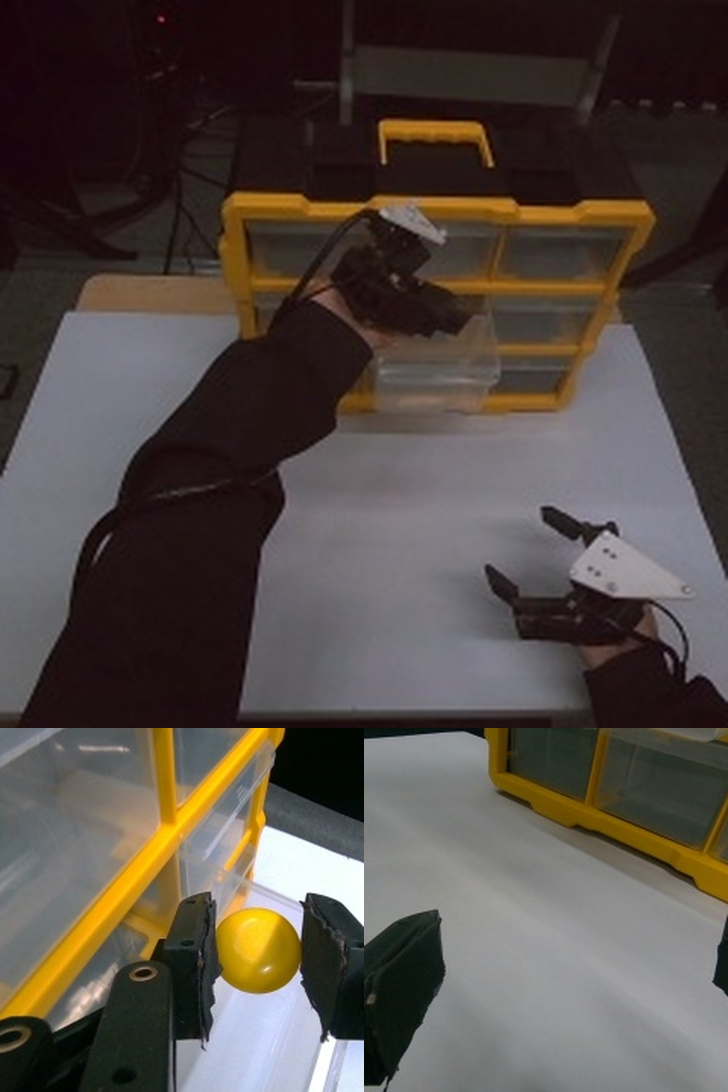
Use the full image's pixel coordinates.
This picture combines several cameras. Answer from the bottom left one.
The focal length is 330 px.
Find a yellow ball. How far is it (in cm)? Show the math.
Location: (258, 950)
Endpoints: (259, 907), (259, 992)
Span in pixels = 992 - 907 = 85 px
True span ≈ 2.4 cm
Distance from the camera = focal length × true span / span in pixels = 330 × 2.4 / 85 = 9.3 cm
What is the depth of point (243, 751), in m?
0.190
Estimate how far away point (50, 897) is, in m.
0.101
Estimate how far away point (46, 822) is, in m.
0.088
